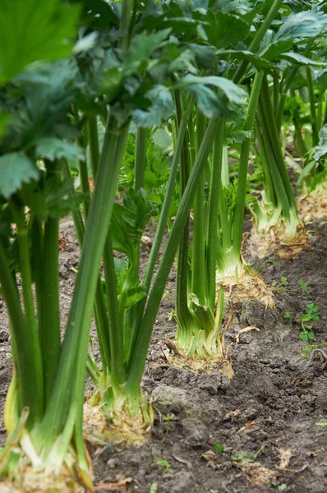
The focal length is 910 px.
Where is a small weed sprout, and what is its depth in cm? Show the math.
Location: (308, 322)
Endpoints: (305, 342), (313, 303)
Size in the image = √((313 - 305)² + (342 - 303)²) = 40 px
Real size ≈ 6.6 cm
Distance from the camera = focal length × real size / size in the image = 910 × 6.6 / 40 = 150.2 cm
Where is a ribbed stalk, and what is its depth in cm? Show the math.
Location: (84, 287)
Endpoints: (44, 450), (113, 117)
Size in the image = √((113 - 44)² + (450 - 117)²) = 340 px
Real size ≈ 35.2 cm
Distance from the camera = focal length × real size / size in the image = 910 × 35.2 / 340 = 94.2 cm
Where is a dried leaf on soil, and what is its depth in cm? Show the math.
Location: (115, 484)
Endpoints: (97, 488), (132, 480)
Size in the image = √((132 - 97)² + (488 - 480)²) = 36 px
Real size ≈ 3.9 cm
Distance from the camera = focal length × real size / size in the image = 910 × 3.9 / 36 = 98.6 cm
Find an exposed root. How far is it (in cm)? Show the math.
Location: (117, 424)
Endpoints: (84, 421), (150, 426)
Size in the image = √((150 - 84)² + (426 - 421)²) = 66 px
Real size ≈ 7.6 cm
Distance from the camera = focal length × real size / size in the image = 910 × 7.6 / 66 = 104.8 cm
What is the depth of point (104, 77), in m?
0.874
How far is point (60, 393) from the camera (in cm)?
93.6
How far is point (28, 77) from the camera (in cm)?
81.5
